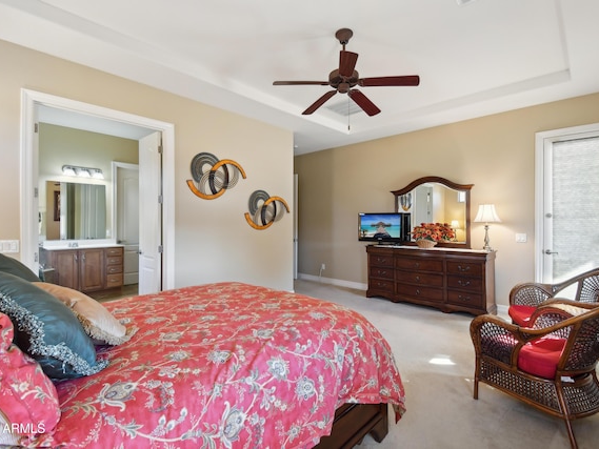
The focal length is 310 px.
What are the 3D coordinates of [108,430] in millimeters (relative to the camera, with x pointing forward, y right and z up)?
(881, -533, -579)

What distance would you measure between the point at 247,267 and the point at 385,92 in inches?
120

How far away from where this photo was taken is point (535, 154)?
3.98m

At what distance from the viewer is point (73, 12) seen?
8.25 ft

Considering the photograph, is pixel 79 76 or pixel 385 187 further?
pixel 385 187

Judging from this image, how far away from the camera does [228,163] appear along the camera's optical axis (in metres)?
4.25

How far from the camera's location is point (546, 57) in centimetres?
306

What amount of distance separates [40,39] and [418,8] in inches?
123

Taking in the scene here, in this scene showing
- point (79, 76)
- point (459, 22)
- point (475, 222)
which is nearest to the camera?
point (459, 22)

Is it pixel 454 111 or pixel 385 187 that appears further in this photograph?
pixel 385 187

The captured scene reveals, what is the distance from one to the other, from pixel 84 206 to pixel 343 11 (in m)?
5.20

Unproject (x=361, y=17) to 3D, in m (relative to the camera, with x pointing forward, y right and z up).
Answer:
(2.52, 0.51, 1.70)

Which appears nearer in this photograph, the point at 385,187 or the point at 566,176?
the point at 566,176

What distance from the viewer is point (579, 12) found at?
2.26m

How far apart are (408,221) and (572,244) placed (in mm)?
2118

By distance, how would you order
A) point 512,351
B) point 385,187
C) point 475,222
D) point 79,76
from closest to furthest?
1. point 512,351
2. point 79,76
3. point 475,222
4. point 385,187

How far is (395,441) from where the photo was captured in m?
1.81

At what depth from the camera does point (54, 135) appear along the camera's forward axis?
5.07 metres

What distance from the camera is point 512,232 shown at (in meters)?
4.21

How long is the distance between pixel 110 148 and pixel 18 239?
348 centimetres

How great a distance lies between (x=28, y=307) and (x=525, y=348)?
8.34 ft

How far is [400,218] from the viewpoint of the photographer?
17.1ft

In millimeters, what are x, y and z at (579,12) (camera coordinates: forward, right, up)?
(2263, 2097, 1591)
